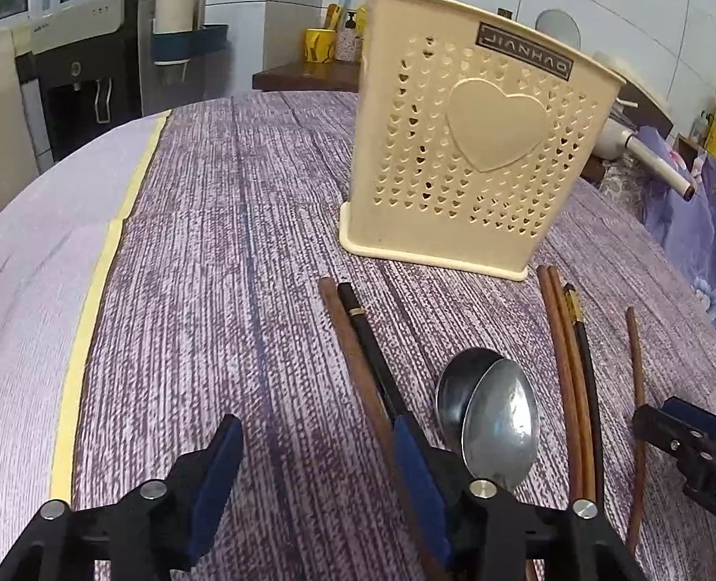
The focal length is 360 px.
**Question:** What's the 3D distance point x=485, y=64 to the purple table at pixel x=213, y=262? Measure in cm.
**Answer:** ~17.8 cm

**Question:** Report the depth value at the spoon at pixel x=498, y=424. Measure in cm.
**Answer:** ~12.9 cm

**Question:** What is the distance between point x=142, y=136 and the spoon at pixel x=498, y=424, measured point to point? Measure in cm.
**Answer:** ~42.5 cm

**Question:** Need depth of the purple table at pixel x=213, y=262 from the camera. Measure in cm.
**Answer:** ~19.4 cm

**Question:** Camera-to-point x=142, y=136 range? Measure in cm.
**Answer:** ~33.0 cm

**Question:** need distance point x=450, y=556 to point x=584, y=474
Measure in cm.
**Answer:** ~11.7 cm

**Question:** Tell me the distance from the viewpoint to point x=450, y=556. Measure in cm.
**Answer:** ~5.9 cm

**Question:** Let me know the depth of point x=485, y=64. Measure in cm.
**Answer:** ~13.8 cm

